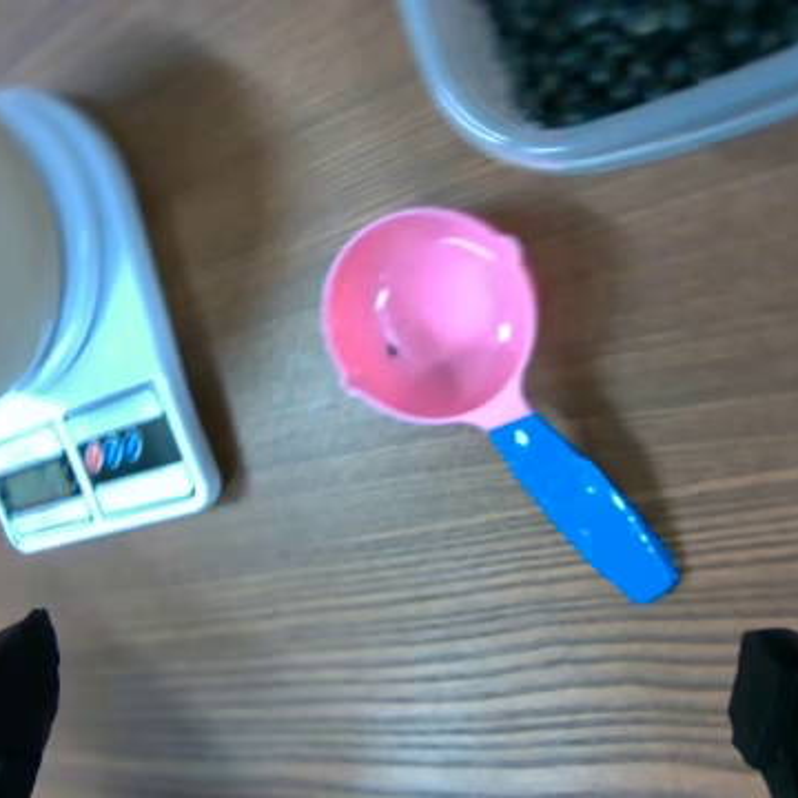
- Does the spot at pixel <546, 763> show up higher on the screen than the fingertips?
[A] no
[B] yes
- [A] no
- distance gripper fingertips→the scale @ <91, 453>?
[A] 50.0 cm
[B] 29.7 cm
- [B] 29.7 cm
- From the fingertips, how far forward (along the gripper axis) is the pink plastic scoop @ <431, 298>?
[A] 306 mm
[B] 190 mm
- [B] 190 mm
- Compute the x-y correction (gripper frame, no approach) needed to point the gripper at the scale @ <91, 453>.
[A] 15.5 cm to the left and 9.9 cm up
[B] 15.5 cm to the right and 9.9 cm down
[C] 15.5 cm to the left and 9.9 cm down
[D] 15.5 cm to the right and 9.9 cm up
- [C] 15.5 cm to the left and 9.9 cm down
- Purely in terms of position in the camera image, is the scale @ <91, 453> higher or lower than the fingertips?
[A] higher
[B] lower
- [A] higher
